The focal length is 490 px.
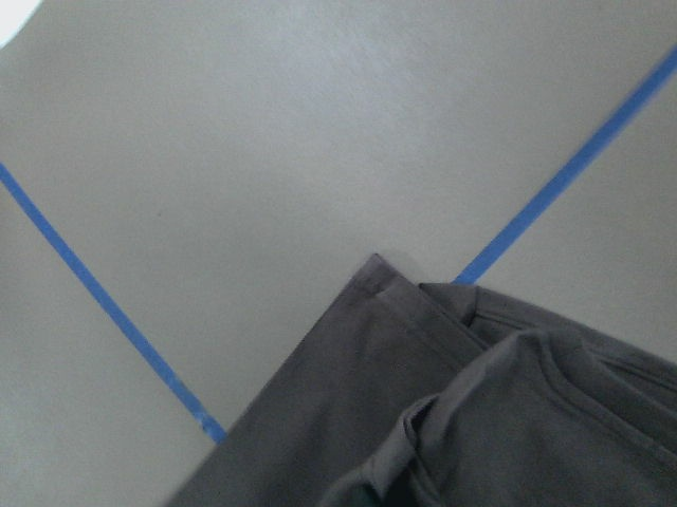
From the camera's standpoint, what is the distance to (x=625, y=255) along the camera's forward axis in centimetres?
27.7

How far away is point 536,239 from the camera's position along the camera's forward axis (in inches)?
11.40

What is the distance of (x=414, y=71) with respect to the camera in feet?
1.050

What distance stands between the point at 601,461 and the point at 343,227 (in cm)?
19.9

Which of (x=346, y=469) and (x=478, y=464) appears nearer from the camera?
(x=478, y=464)

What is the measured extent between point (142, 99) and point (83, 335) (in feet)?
0.594

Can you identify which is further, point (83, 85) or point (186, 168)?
point (83, 85)

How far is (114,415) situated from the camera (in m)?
0.344

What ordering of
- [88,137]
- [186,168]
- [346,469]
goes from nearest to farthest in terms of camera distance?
[346,469] < [186,168] < [88,137]

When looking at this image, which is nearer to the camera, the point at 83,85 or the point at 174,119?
the point at 174,119

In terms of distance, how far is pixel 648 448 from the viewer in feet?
0.852

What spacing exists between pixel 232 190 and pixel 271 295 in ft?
0.260

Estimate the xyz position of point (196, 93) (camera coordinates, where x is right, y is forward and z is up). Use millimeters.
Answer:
(-105, 358, 116)

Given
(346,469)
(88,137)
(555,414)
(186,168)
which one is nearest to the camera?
(555,414)

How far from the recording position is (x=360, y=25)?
0.333m

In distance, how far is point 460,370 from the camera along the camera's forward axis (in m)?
0.289

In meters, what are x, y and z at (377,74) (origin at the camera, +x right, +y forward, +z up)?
(0.025, 0.326, 0.119)

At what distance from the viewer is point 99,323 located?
356 millimetres

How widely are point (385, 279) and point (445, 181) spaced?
0.072m

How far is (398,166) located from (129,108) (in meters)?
0.212

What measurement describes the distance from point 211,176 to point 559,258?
0.235m

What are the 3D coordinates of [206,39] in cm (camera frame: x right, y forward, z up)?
(-9.8, 36.2, 15.7)

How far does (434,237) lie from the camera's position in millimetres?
304
